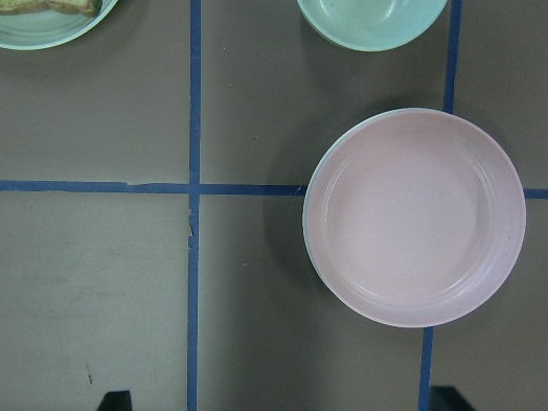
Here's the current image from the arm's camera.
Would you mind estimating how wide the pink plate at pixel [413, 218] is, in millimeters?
200
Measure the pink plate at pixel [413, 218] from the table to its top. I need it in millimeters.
31
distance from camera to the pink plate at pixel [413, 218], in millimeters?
473
